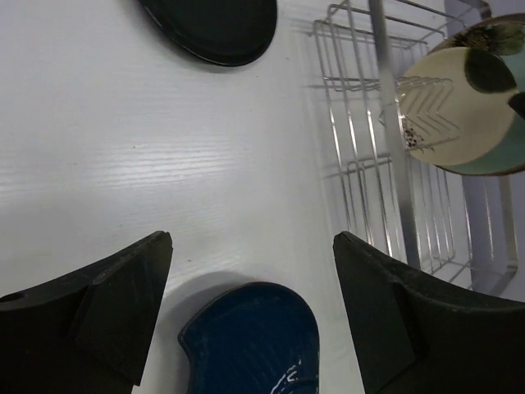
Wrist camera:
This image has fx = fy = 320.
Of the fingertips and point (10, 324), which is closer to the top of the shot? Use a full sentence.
The fingertips are closer to the top edge than point (10, 324).
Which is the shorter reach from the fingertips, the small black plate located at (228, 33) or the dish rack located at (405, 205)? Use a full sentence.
Considering the small black plate located at (228, 33) and the dish rack, the one nearest the gripper tips turns out to be the dish rack.
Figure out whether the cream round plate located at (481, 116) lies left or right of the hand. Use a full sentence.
Aligning the TCP with the cream round plate located at (481, 116) requires a shift to the right.
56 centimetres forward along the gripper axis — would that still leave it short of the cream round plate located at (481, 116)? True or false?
false
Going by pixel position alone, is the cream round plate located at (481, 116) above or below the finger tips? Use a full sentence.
In the image, the cream round plate located at (481, 116) is above the finger tips.
